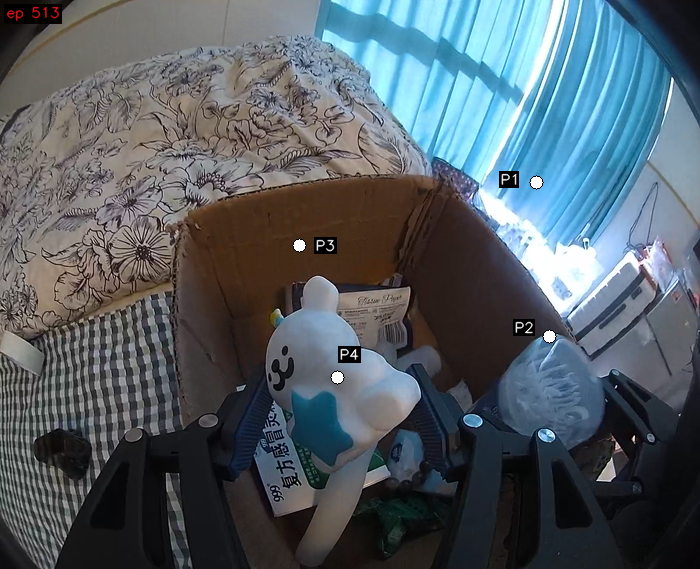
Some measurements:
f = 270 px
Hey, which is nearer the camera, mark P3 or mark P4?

Mark P4.

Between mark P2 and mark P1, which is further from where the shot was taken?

The farther one is mark P1.

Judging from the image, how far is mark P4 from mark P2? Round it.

Around 11 cm.

